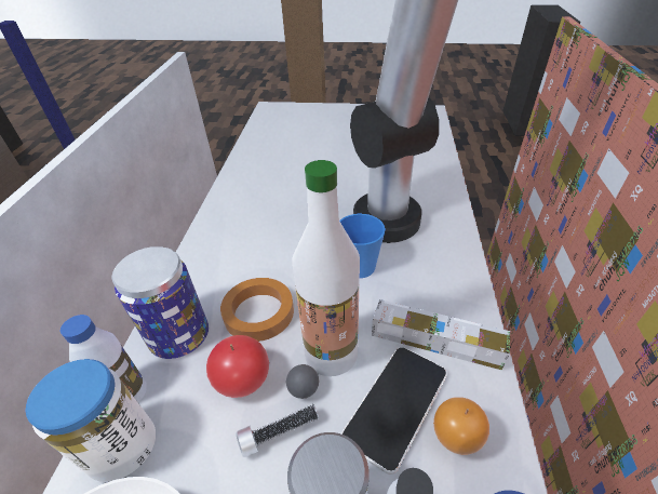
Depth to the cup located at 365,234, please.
0.696 m
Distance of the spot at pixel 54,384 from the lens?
0.409 m
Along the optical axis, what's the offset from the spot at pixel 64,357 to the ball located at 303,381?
-0.254 m
